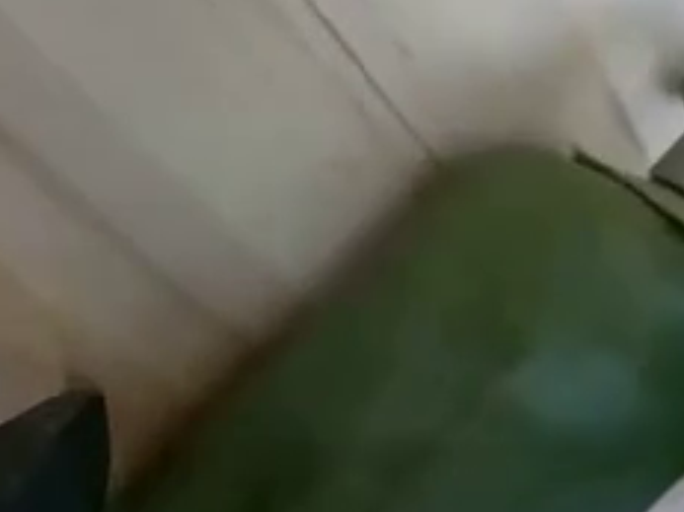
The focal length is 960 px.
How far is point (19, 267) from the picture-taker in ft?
0.32

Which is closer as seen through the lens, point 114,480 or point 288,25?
point 288,25

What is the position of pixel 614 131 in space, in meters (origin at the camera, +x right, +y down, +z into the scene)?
(0.033, -0.015, 0.117)

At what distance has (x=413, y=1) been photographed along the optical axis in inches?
3.87

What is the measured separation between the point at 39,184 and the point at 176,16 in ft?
0.07

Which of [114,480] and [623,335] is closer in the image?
[623,335]

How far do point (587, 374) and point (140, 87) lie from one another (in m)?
0.05

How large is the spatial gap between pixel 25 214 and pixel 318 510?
4.2 cm

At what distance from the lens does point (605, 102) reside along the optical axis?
11.4 cm

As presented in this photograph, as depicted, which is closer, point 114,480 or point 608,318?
point 608,318

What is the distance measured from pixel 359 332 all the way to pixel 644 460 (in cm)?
3.2

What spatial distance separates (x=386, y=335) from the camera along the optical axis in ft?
0.33

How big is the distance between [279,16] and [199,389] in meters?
0.04

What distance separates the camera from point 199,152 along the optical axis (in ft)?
0.32

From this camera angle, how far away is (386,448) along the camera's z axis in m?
0.10

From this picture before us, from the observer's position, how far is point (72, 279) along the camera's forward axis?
10.0cm

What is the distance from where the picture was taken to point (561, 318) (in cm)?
9.3

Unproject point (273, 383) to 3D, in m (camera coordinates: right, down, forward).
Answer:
(-0.008, 0.014, 0.107)

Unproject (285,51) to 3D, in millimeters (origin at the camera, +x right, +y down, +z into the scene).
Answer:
(-6, -20, 96)

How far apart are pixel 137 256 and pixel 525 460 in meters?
0.04

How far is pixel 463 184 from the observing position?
0.348ft
